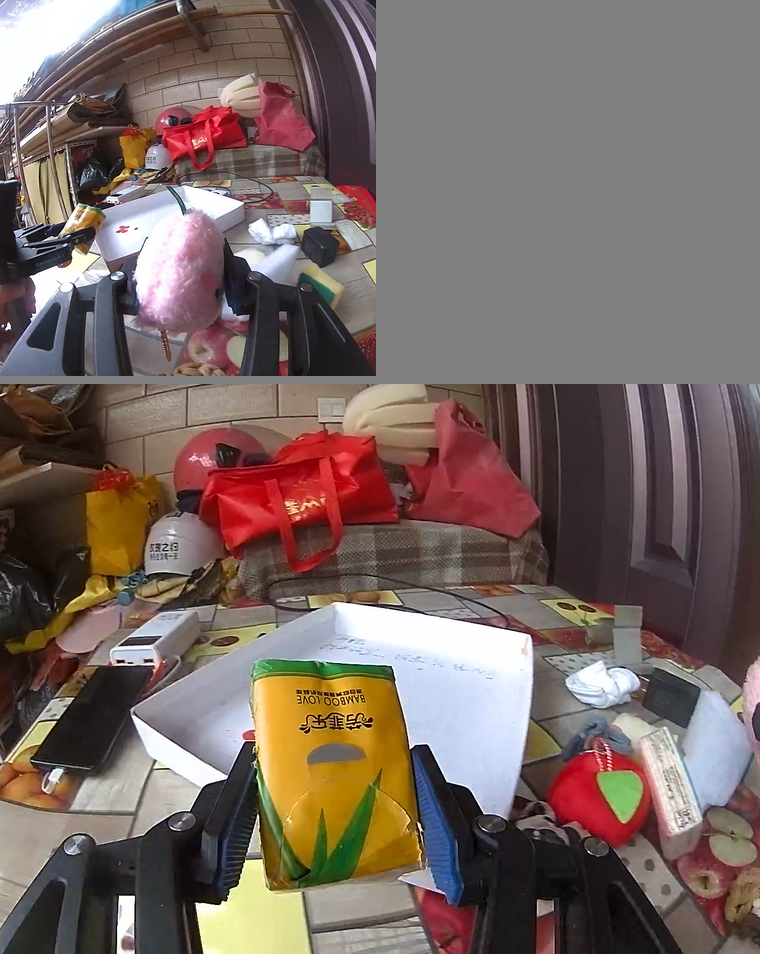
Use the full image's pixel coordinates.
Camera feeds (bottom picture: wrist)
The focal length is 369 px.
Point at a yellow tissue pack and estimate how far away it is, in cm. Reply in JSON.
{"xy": [335, 765], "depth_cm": 10.0}
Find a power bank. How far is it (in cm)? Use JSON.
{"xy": [155, 640], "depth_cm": 39.1}
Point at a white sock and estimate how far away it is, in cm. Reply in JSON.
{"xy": [603, 681], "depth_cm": 28.5}
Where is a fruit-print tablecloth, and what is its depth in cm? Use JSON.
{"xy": [245, 938], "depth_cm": 13.4}
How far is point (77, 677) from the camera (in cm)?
37.1
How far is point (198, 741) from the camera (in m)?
0.272
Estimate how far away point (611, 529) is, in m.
0.738
